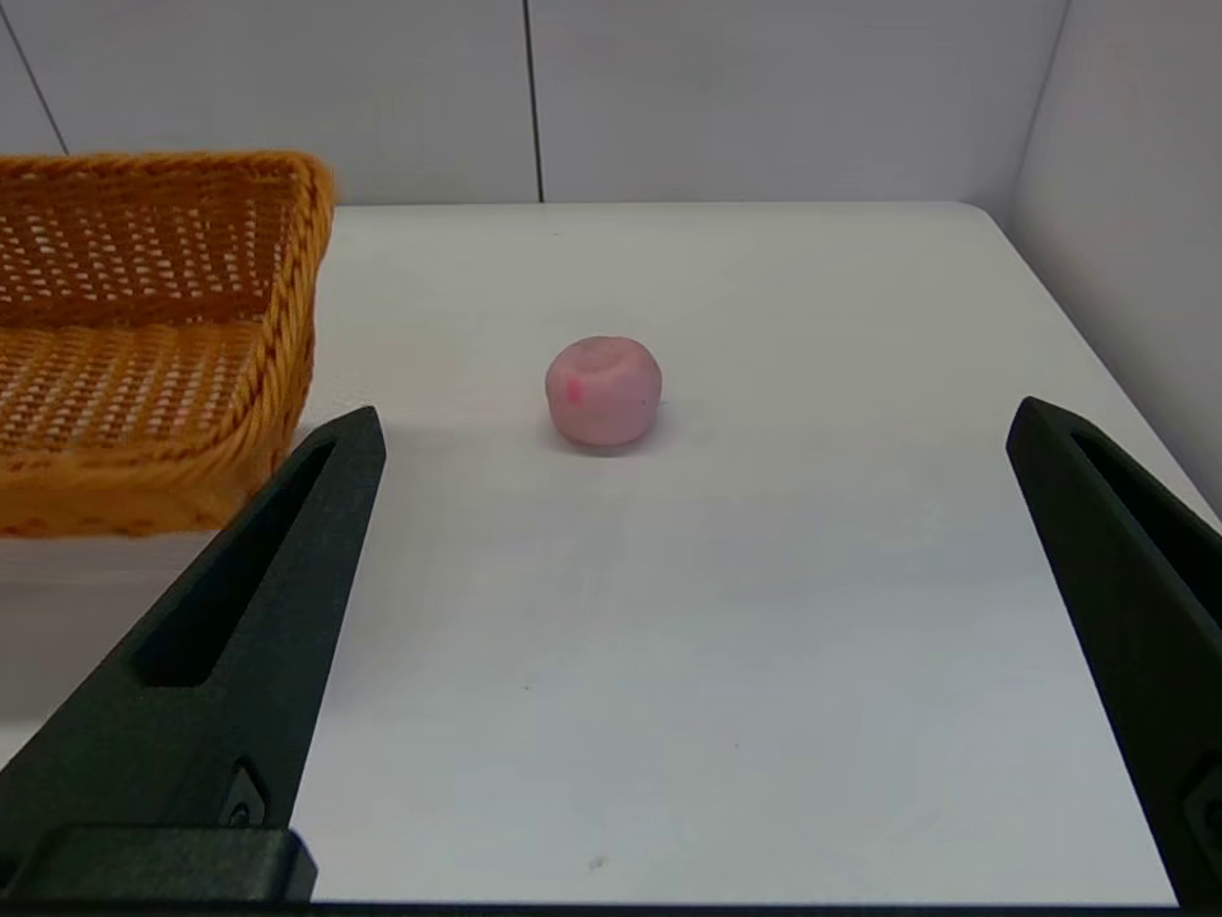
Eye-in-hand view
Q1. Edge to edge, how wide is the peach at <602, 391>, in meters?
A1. Roughly 0.06 meters.

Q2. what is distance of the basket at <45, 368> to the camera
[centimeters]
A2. Roughly 41 centimeters from the viewpoint.

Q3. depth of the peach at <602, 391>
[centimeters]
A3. Looks like 40 centimeters.

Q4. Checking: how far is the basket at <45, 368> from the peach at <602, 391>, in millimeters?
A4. Around 281 millimeters.

